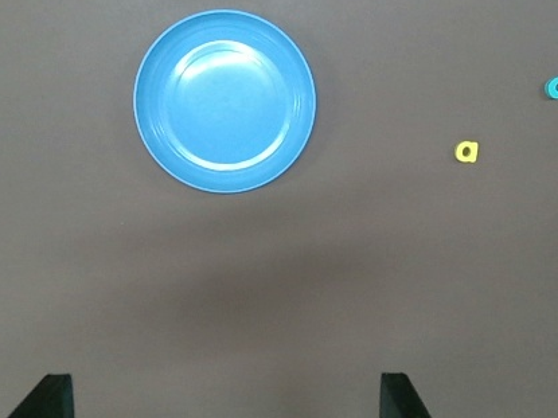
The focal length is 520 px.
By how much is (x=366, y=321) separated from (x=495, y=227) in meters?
0.195

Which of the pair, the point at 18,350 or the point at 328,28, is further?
the point at 18,350

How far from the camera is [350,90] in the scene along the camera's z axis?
23.27 inches

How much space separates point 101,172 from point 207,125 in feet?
0.441

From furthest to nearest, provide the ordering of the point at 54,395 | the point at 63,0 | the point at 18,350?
1. the point at 18,350
2. the point at 63,0
3. the point at 54,395

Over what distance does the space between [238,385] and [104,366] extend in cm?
16.9

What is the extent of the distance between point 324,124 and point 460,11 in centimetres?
19.6

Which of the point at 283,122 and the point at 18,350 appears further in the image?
the point at 18,350

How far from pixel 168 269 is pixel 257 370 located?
0.563ft

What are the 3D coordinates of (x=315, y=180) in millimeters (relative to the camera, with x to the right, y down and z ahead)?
(42, -34, 612)

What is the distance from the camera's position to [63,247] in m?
0.608

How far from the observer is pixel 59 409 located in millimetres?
141

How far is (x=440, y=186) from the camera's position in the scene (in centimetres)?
62.5

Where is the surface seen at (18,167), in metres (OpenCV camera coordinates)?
(-0.299, -0.048, 0.583)

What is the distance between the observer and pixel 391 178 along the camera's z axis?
0.618 metres

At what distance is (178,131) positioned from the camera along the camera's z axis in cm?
58.2

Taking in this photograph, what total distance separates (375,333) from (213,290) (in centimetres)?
21.1

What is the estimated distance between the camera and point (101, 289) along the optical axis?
0.623 meters

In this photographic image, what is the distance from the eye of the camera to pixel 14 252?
23.82 inches

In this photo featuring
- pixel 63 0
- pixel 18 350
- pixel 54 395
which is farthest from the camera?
pixel 18 350

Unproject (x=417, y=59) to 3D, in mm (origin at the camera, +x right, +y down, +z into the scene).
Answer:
(157, -169, 588)

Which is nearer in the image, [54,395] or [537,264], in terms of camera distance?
[54,395]

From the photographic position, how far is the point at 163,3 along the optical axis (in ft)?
1.816
